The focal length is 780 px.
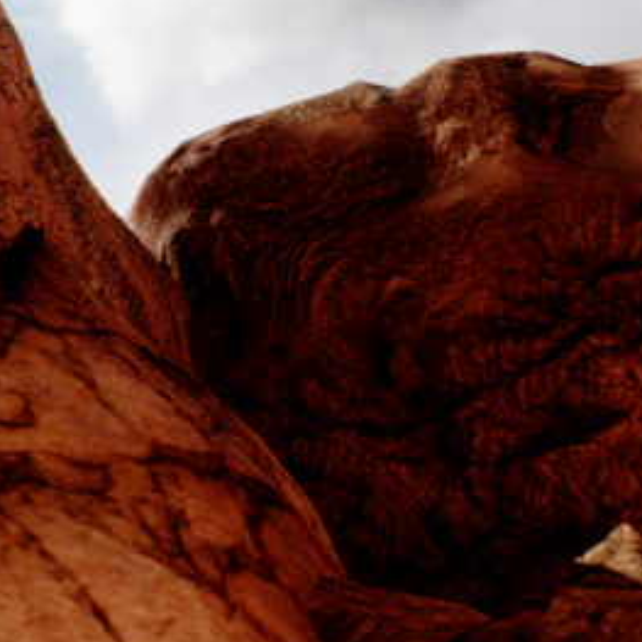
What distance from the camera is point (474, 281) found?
15.0 metres

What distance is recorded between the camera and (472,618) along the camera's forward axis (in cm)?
583

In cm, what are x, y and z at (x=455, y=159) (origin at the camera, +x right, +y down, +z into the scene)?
(271, -342, 1628)

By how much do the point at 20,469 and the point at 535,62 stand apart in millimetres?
15587

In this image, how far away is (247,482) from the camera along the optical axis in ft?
22.4

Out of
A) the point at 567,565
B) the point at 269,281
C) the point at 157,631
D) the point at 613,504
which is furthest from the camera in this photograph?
the point at 269,281

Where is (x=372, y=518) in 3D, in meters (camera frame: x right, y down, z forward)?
(0.85, 3.56, 15.58)

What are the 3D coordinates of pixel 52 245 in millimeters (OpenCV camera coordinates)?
(-3195, -913, 8906)

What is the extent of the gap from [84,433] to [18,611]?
5.82 feet

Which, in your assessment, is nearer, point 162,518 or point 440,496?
point 162,518

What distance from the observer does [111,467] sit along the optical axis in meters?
5.37

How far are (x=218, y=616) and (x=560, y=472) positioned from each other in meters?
10.5

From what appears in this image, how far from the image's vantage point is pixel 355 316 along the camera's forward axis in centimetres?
1538

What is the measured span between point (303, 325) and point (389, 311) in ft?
5.70

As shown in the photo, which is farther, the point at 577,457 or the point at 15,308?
the point at 577,457

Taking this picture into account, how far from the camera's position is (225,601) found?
4936 millimetres

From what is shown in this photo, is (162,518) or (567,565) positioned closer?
(162,518)

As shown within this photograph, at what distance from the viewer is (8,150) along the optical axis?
955 cm

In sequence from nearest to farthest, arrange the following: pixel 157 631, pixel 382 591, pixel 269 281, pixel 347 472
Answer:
pixel 157 631 → pixel 382 591 → pixel 347 472 → pixel 269 281

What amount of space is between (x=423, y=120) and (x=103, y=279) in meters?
9.78

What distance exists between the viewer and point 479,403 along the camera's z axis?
47.6ft

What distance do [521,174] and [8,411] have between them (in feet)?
41.1

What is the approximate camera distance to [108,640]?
410 centimetres
